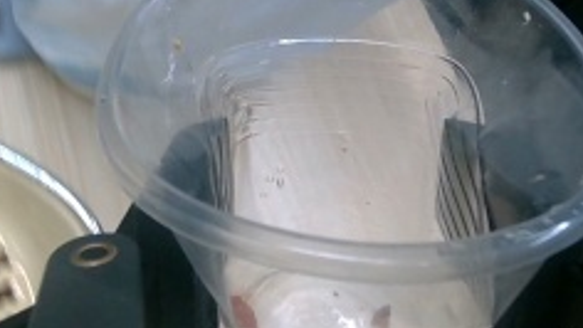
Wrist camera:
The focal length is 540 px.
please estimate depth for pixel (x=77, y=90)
I'd say 32.4 centimeters.
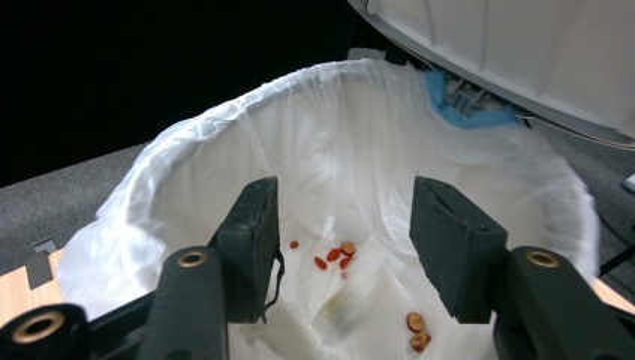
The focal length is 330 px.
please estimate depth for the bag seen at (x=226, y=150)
I'd say 20.3 centimeters.
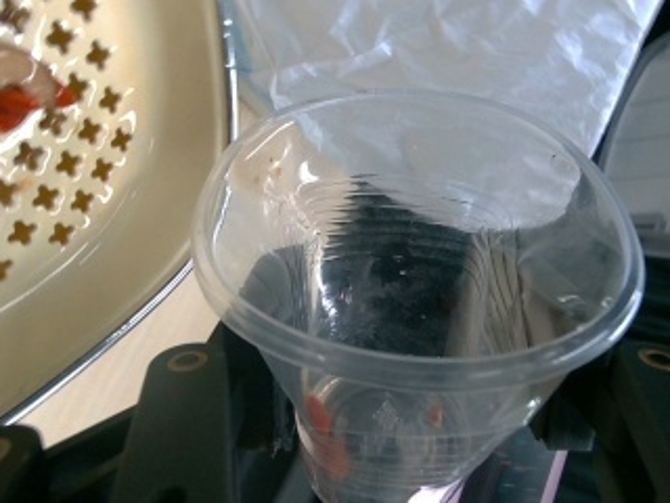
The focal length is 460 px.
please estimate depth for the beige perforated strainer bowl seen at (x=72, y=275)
I'd say 15.3 centimeters.
